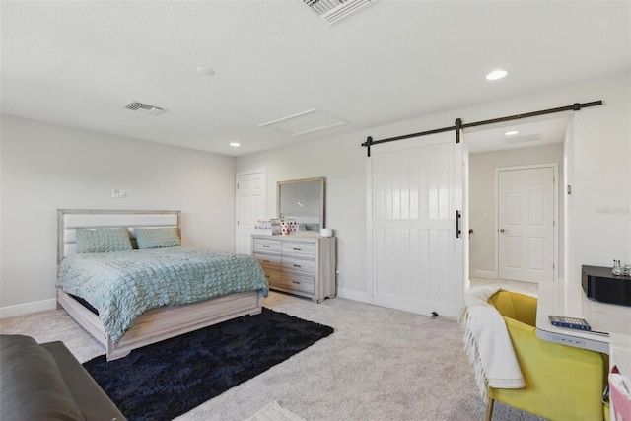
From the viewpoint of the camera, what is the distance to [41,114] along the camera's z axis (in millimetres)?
3529

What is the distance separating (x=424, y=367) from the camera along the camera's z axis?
235 cm

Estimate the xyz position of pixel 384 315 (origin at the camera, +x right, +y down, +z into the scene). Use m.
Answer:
(0.80, 1.23, 3.55)

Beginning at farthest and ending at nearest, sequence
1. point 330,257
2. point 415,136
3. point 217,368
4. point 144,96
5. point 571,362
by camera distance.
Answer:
point 330,257, point 415,136, point 144,96, point 217,368, point 571,362

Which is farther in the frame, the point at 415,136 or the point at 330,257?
the point at 330,257

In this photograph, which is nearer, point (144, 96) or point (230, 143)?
point (144, 96)

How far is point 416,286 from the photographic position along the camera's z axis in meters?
3.66

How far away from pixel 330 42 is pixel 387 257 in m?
2.66

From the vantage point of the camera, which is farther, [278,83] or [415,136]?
[415,136]

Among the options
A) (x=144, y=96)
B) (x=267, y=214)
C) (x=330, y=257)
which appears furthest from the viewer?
(x=267, y=214)

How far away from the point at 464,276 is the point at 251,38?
314cm

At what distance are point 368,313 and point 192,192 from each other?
3573 millimetres

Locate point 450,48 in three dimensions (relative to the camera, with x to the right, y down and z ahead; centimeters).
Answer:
(94, -113, 213)

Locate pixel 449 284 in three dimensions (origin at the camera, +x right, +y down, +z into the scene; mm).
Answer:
(1500, 830, 3420)

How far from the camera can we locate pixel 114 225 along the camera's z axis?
4.31 m

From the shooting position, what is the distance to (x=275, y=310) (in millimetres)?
3758

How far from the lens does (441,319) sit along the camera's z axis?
340 cm

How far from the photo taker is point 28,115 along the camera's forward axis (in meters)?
3.58

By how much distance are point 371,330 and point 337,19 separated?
272 cm

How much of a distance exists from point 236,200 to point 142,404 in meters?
4.34

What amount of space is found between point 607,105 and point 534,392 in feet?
8.39

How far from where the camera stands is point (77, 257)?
3.50m

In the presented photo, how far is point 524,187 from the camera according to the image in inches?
201
